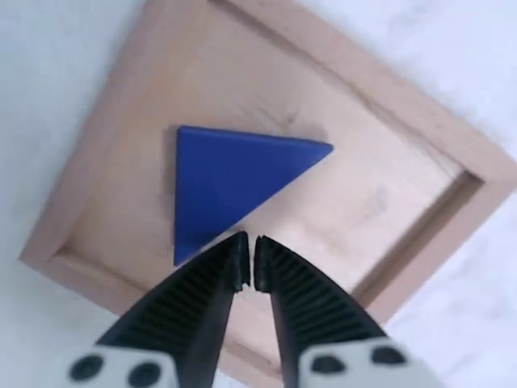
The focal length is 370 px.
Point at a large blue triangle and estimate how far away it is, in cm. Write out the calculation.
Location: (230, 182)
Opposite edges: (194, 127), (255, 208)
Size in pixels = sqrt((255 - 194)^2 + (208 - 127)^2) = 101 px
Physical size: about 3.6 cm
Depth = focal length * physical size / size in pixels = 370 * 3.6 / 101 = 13.2 cm
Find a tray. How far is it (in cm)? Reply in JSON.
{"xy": [420, 137], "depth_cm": 12.9}
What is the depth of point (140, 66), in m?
0.127
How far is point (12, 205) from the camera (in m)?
0.146
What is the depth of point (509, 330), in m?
0.157
